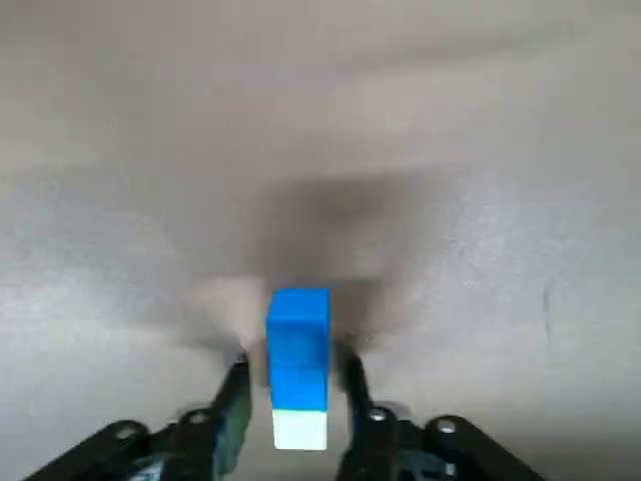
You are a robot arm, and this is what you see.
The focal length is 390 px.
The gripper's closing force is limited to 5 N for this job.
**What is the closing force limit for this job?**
5 N.

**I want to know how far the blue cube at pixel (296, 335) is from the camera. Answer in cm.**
The camera's distance to the blue cube at pixel (296, 335) comes out to 12.1 centimetres.

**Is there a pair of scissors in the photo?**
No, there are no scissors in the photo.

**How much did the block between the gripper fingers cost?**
Can't tell from the photo.

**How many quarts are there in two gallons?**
There are eight quarts in two gallons.

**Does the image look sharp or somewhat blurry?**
Somewhat blurry.

